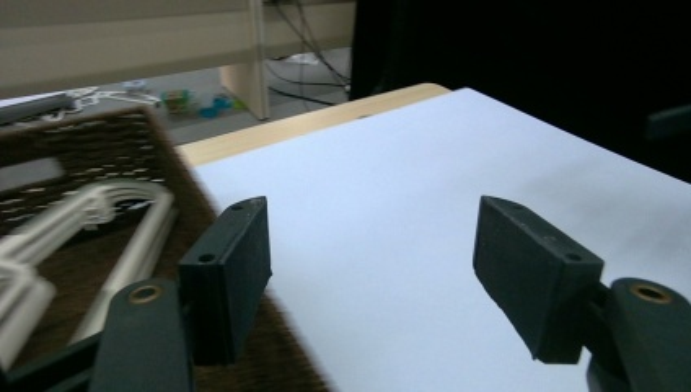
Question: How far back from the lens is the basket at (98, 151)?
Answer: 12.9 inches

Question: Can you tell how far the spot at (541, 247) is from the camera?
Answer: 2.9 inches

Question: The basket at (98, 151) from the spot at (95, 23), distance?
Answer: 50.9 inches

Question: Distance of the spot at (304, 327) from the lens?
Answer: 11.7 inches

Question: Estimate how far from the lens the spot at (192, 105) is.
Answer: 76.7 inches

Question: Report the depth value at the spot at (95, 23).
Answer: 49.9 inches

